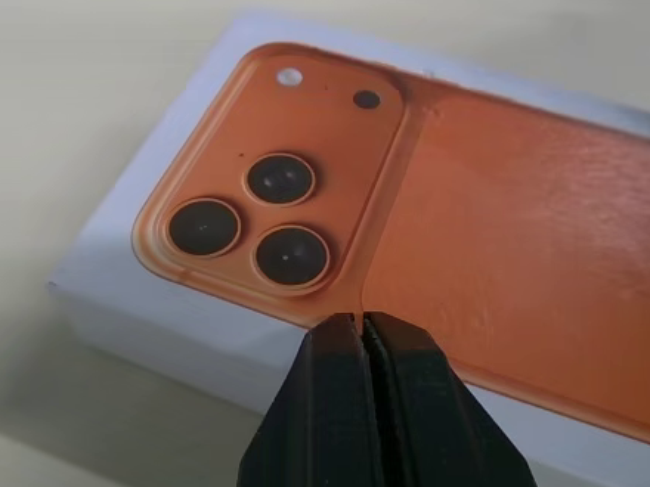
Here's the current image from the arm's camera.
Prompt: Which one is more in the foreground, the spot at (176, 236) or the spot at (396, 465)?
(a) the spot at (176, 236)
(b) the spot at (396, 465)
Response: b

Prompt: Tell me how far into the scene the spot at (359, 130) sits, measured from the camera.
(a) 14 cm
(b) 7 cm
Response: a

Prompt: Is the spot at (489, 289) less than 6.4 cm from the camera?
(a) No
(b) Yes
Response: a

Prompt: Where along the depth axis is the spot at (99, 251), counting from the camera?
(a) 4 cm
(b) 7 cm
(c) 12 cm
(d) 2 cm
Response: c

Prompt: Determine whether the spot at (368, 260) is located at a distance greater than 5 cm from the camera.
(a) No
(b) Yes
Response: b

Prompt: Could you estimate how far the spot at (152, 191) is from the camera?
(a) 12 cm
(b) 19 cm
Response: a

